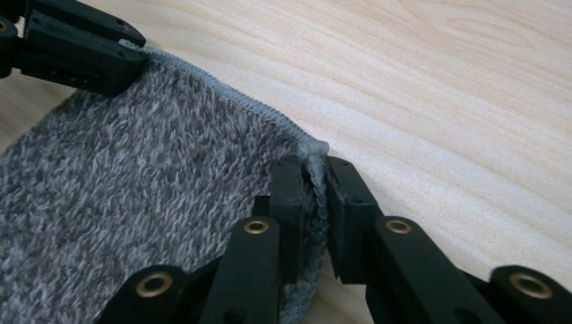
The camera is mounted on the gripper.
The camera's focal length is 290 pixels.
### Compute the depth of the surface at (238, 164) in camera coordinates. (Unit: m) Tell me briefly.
The surface at (238, 164) is at a depth of 0.097 meters.

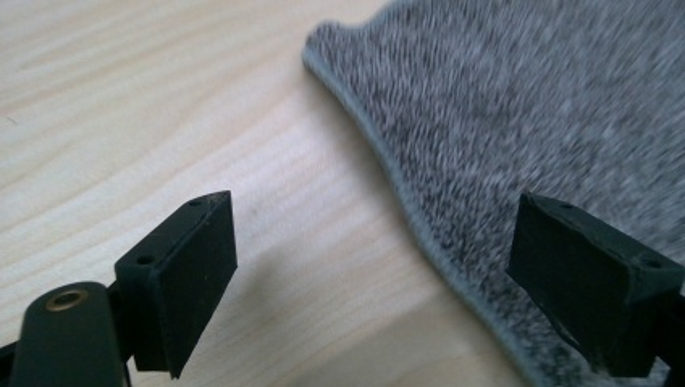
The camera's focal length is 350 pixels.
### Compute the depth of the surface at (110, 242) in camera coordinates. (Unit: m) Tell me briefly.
The surface at (110, 242) is at a depth of 0.117 meters.

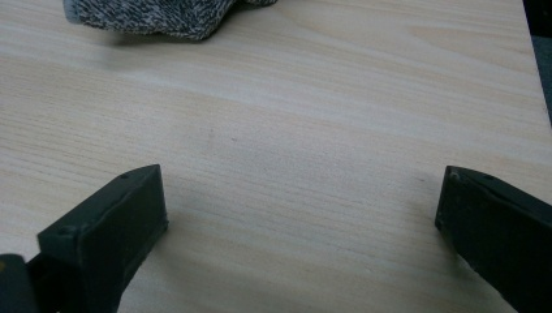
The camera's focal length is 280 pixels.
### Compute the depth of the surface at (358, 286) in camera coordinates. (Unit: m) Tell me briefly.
The surface at (358, 286) is at a depth of 0.089 meters.

